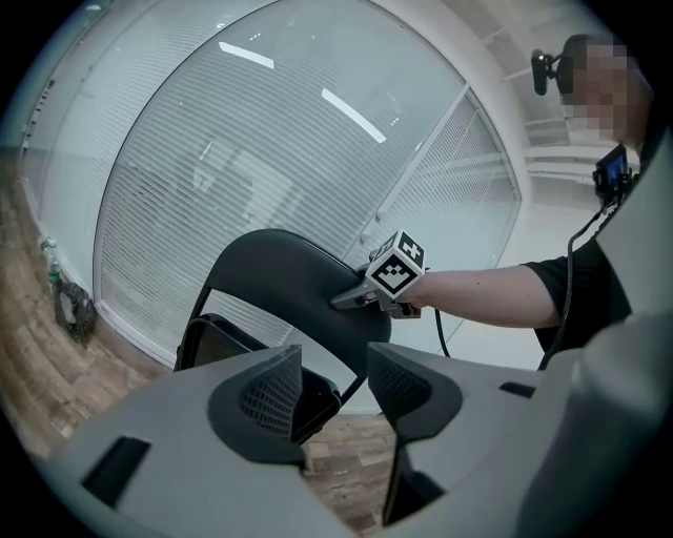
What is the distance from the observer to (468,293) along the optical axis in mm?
206

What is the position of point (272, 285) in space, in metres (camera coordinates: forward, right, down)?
(0.315, -0.135, 0.033)

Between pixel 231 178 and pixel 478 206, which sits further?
pixel 478 206

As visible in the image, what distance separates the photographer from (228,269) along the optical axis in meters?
0.301

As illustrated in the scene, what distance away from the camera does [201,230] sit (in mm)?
450

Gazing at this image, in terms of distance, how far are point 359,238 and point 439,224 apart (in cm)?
40.7

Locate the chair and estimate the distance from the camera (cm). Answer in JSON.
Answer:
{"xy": [289, 289], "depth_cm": 31.9}

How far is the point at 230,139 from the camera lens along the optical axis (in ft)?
1.251

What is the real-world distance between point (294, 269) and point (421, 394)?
291 mm

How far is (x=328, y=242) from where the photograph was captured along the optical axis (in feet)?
1.848

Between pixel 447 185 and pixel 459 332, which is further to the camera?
pixel 459 332

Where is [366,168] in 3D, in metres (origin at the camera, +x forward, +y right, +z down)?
(0.517, 0.105, -0.368)

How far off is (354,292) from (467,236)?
83.0 cm

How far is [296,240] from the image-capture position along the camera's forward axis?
12.24 inches

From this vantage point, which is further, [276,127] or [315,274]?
[276,127]

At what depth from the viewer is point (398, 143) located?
506 millimetres

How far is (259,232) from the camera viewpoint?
0.994 feet

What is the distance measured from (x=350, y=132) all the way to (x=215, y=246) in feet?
2.065
